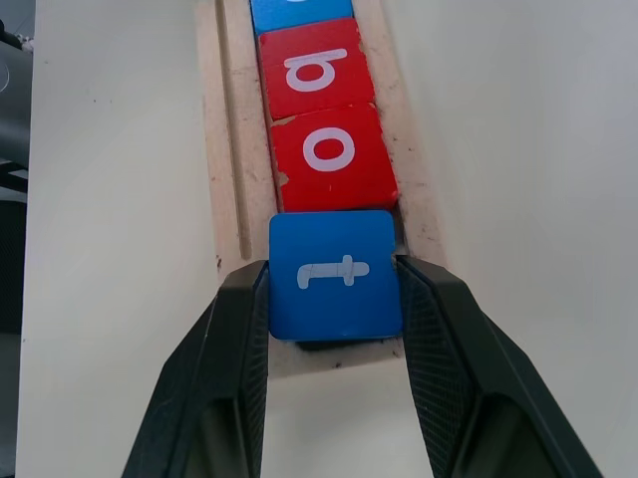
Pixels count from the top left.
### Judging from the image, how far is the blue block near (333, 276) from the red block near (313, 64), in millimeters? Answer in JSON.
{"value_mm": 69}

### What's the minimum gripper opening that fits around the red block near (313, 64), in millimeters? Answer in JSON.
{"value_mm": 32}

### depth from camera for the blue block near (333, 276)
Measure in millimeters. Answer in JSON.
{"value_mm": 94}

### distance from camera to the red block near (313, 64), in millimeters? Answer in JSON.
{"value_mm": 122}

